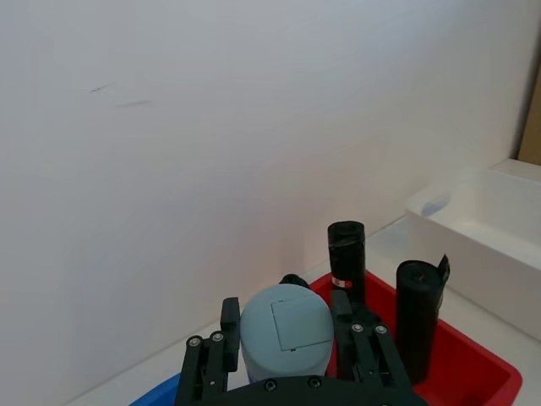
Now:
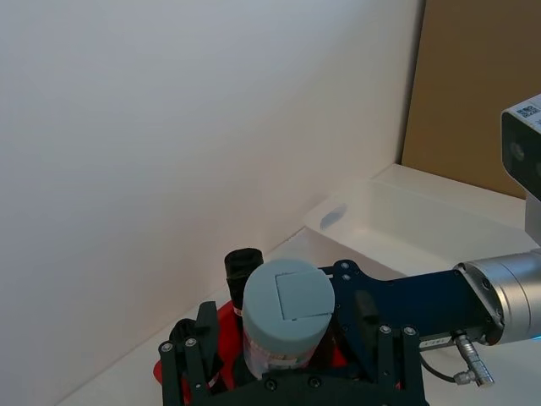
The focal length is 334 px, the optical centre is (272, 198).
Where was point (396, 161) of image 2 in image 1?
[511, 157]
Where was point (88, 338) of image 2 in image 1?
[201, 292]
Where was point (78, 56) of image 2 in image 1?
[213, 39]
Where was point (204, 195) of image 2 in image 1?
[308, 173]
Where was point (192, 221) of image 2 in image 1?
[295, 196]
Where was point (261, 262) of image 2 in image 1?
[363, 234]
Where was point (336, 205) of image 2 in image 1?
[441, 193]
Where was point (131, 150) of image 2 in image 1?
[248, 125]
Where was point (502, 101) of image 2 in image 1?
out of view
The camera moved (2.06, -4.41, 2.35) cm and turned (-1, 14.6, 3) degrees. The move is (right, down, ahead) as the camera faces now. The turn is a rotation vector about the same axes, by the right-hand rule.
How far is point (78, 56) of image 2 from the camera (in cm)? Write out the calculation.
Same point in image 1: (213, 39)
Lens distortion: small
With the camera's turn undone = (213, 39) rotated by (1, -14.6, -3) degrees = (108, 23)
Disparity in y = 23 - 56 = -33 px
Pixels from centre = 23 - 198 = -175 px
Depth = (focal length × move down - pixels from centre × move ahead) / disparity = (334 × (-4.41) - (-175) × 2.35) / (-33) = (-1472.94 - (-411.25)) / (-33) = -1061.69 / (-33) = 32.2 cm
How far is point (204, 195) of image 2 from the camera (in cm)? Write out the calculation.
Same point in image 1: (308, 173)
Lens distortion: small
With the camera's turn undone = (308, 173) rotated by (1, -14.6, -3) degrees = (221, 167)
Disparity in y = 167 - 195 = -28 px
Pixels from centre = 167 - 198 = -31 px
Depth = (focal length × move down - pixels from centre × move ahead) / disparity = (334 × (-4.41) - (-31) × 2.35) / (-28) = (-1472.94 - (-72.85)) / (-28) = -1400.09 / (-28) = 50.0 cm
